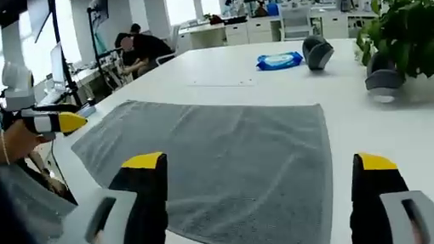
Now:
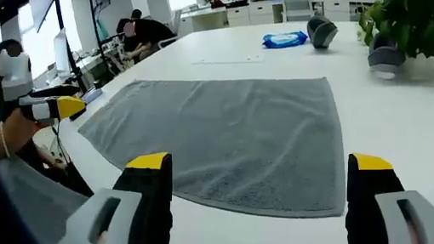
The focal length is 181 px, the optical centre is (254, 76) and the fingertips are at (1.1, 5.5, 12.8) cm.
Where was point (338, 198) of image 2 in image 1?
[322, 239]
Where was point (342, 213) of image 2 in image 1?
out of view
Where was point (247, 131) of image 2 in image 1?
[234, 163]
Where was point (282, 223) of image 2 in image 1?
out of view
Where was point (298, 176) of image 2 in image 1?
[282, 215]
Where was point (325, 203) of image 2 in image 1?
out of view
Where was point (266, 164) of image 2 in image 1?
[250, 201]
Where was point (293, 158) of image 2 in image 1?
[278, 196]
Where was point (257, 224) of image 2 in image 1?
out of view
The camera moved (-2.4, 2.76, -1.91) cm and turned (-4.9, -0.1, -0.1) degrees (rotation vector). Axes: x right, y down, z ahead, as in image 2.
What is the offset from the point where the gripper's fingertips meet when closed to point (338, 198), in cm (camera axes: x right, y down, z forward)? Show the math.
Same point in image 1: (322, 239)
Lens distortion: too large to triangulate
Estimated depth ≈ 17.1 cm
Right of the camera ≈ 10.6 cm
Down from the camera ≈ 15.4 cm
From the fingertips = (right, down, depth) − fingertips = (10.6, 15.4, 17.1) − (1.1, 5.5, 12.8) = (9.5, 9.9, 4.3) cm
If I closed now, would that point be between the fingertips? no
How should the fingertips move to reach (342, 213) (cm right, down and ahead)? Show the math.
Same point in image 1: out of view, so can't triangulate
Estimated depth ≈ 15.0 cm
Right of the camera ≈ 10.6 cm
Down from the camera ≈ 16.6 cm
From the fingertips = (right, down, depth) − fingertips = (10.6, 16.6, 15.0) − (1.1, 5.5, 12.8) = (9.5, 11.1, 2.2) cm
If I closed now, would that point be between the fingertips? no
